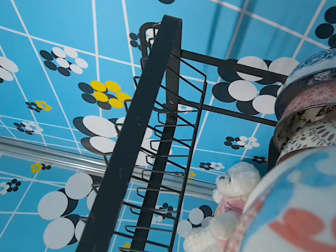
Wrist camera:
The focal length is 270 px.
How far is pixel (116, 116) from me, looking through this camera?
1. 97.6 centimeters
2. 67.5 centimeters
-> 2.
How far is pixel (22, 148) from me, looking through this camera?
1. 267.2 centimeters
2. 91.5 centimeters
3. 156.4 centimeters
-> 2.
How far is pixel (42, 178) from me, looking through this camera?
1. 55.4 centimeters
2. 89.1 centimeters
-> 2.
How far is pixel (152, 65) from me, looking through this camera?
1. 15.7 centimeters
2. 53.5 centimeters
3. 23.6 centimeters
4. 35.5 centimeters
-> 3.
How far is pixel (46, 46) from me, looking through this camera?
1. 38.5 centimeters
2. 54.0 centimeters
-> 2.
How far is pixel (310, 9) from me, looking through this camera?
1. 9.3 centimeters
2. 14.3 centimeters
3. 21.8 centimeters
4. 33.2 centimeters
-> 4.
